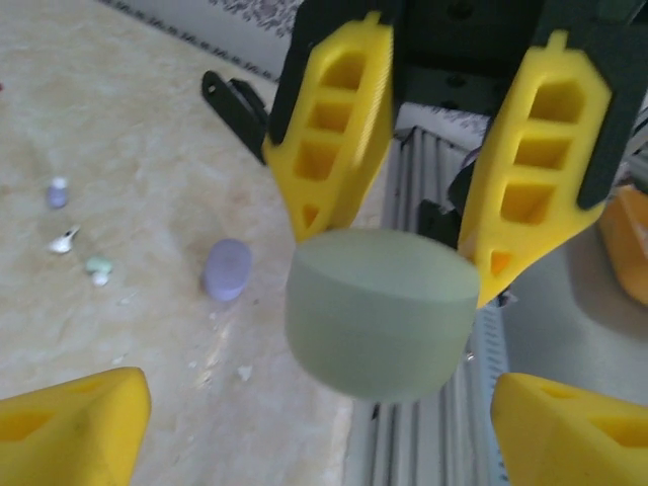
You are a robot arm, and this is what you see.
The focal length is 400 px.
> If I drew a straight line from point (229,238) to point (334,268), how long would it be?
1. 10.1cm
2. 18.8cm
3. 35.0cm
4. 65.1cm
3. 35.0cm
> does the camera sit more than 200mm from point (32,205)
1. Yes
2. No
1. Yes
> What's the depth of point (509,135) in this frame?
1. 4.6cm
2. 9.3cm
2. 9.3cm
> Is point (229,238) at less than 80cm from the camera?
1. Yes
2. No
1. Yes
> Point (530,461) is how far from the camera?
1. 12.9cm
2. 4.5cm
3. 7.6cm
3. 7.6cm
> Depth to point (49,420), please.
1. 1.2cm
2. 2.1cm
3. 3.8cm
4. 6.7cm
4. 6.7cm
